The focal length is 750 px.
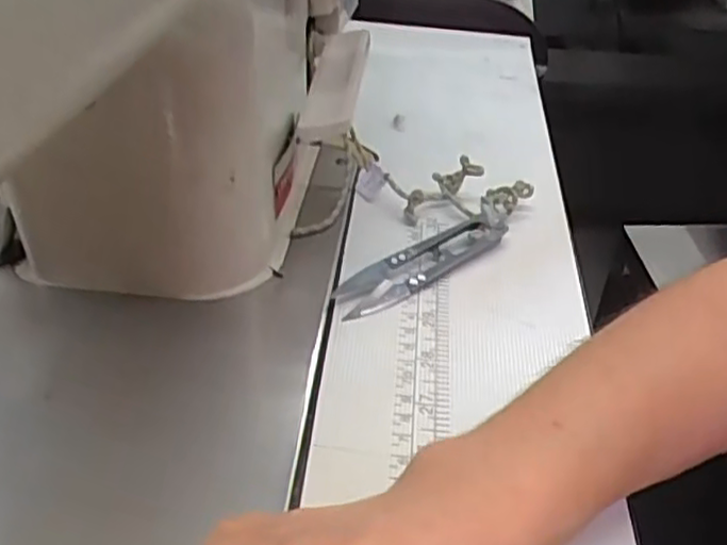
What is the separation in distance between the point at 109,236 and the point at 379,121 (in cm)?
20.8

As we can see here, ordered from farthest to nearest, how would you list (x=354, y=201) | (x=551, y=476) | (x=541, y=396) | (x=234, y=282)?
(x=354, y=201) → (x=234, y=282) → (x=541, y=396) → (x=551, y=476)

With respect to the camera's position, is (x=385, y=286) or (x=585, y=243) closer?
(x=385, y=286)

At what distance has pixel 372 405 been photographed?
0.975 feet

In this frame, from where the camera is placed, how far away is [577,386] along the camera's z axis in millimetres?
245

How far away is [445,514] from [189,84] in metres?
0.189

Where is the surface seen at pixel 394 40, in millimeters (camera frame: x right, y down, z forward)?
(25, -186, 599)

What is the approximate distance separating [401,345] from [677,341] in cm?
11.8

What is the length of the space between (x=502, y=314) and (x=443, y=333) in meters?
0.033

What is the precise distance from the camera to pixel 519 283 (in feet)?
1.199

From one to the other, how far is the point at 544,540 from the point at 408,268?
7.04 inches

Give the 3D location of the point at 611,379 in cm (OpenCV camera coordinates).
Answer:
(8.3, 3.6, 24.4)

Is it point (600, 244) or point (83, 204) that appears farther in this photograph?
point (600, 244)

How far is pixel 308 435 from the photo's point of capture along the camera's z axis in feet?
0.955

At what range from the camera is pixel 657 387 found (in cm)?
24.5

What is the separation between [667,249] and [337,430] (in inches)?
26.89

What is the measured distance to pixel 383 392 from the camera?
1.001ft

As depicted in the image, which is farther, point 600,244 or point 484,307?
point 600,244

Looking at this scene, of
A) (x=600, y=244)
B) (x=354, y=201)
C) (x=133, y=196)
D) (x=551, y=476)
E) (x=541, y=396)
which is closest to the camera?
(x=551, y=476)

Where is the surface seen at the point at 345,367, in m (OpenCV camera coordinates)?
(-0.007, 0.040, 0.312)

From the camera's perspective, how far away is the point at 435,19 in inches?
24.29

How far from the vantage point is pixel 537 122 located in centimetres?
48.6

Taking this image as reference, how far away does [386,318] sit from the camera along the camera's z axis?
0.341 metres
